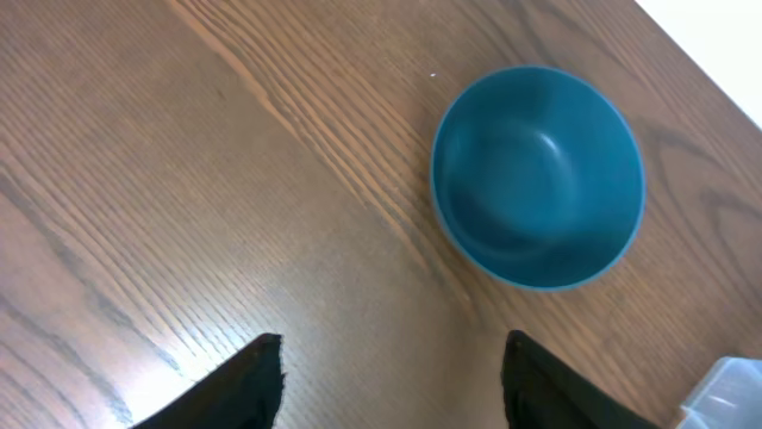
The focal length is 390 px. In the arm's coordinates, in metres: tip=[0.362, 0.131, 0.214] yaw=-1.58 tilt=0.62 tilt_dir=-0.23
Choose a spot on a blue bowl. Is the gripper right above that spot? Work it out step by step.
Blue bowl: pixel (538, 178)
Spot straight below the gripper: (338, 297)
Gap right in the image: about 0.177 m
Gap up in the image: about 0.107 m
Image right, in the arm's axes = (cos(yaw), sin(yaw)) = (cos(-1.58), sin(-1.58)) = (-0.009, -1.000)
Image up, in the arm's axes = (-sin(yaw), cos(yaw)) = (1.000, -0.009)
Move = gap right * image right + gap up * image up = 0.177 * (-0.009, -1.000) + 0.107 * (1.000, -0.009) = (0.105, -0.178) m
New position = tip + move = (0.362, 0.131) + (0.105, -0.178) = (0.467, -0.047) m
Length of the move = sqrt(0.105^2 + (-0.178)^2) = 0.207 m
Lined up (within 0.02 m)? 0.207 >= 0.02, so no
